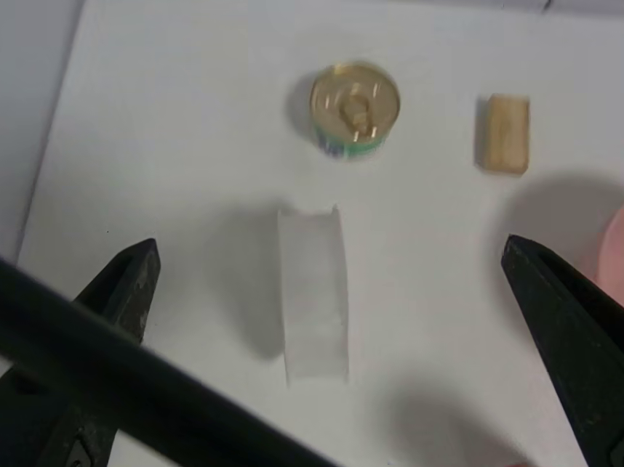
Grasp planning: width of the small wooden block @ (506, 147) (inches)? 1.3 in.
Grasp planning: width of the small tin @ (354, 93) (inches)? 2.6 in.
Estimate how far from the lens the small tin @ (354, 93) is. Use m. 0.344 m.
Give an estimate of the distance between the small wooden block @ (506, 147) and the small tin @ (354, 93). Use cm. 12.3 cm.
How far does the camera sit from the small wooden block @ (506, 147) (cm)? 35.4 cm.
